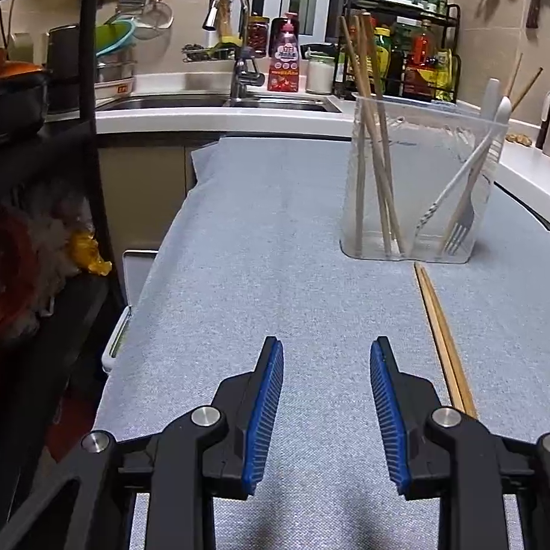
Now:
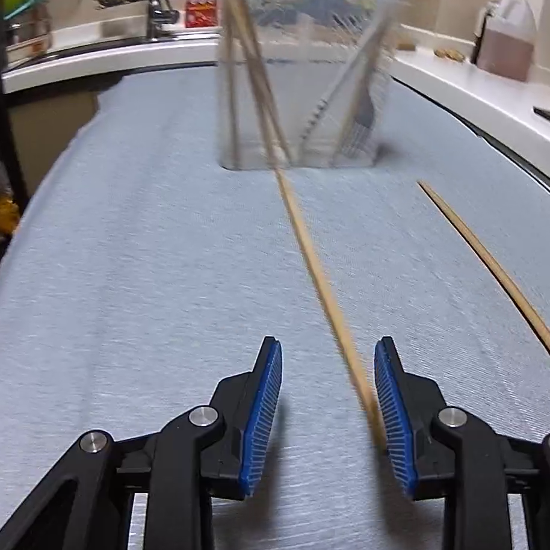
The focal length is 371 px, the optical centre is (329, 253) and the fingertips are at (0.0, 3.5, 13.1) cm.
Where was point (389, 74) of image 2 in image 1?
[489, 185]
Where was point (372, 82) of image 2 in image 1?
[475, 191]
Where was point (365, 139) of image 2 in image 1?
[464, 238]
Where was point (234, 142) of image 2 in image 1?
[358, 233]
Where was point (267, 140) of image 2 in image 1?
[385, 234]
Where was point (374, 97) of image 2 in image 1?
[475, 204]
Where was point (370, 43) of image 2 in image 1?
[476, 158]
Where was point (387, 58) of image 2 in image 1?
[488, 171]
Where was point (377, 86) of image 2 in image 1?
[479, 195]
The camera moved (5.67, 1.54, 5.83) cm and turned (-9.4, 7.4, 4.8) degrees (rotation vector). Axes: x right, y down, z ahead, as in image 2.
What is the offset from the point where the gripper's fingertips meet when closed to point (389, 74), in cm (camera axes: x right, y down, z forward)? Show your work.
Match in image 1: (489, 185)
Lens distortion: too large to triangulate
Depth ≈ 29.0 cm
Right of the camera ≈ 5.1 cm
Down from the camera ≈ -15.4 cm
From the fingertips = (right, down, depth) - fingertips = (5.1, -15.4, 29.0) - (0.0, 3.5, 13.1) = (5.1, -18.9, 15.9) cm
Would the fingertips close on that exact spot? no
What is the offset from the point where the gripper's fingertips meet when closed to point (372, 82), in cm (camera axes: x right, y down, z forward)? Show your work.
Match in image 1: (475, 191)
Lens distortion: too large to triangulate
Depth ≈ 29.2 cm
Right of the camera ≈ 3.7 cm
Down from the camera ≈ -14.6 cm
From the fingertips = (right, down, depth) - fingertips = (3.7, -14.6, 29.2) - (0.0, 3.5, 13.1) = (3.7, -18.1, 16.1) cm
Would the fingertips close on that exact spot? no
